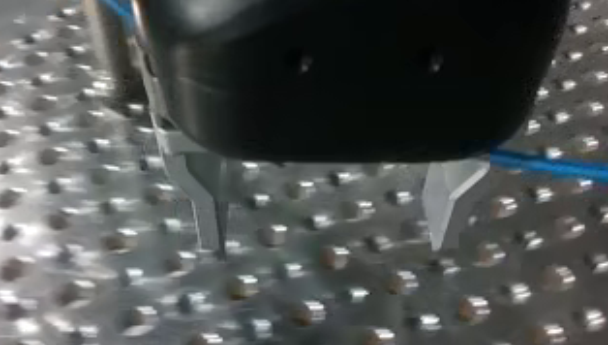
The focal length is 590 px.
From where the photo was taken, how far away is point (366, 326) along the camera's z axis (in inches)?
6.13

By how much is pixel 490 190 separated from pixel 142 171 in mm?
113

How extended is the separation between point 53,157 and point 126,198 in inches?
1.29

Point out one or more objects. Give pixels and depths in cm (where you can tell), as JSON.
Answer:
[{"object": "dark post", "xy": [107, 35], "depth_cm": 19.9}, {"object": "blue cable", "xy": [591, 173]}]

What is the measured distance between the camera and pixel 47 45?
0.774 feet

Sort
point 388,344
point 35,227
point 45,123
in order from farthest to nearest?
point 45,123
point 35,227
point 388,344

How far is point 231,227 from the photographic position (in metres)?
0.18

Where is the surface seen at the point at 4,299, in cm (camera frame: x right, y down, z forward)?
(-8.2, 3.5, 15.7)

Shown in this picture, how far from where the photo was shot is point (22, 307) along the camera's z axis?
0.512 ft

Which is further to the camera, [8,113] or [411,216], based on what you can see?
[8,113]

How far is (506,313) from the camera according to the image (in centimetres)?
16.0

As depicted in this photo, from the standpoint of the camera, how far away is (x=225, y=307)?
0.16m

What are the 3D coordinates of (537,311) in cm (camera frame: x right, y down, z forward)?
(6.4, 3.8, 16.1)

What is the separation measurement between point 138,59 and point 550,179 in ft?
0.50

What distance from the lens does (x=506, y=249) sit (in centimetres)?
17.5

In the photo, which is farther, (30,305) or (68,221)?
(68,221)

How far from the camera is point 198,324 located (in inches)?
6.08

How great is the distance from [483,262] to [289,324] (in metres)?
0.06
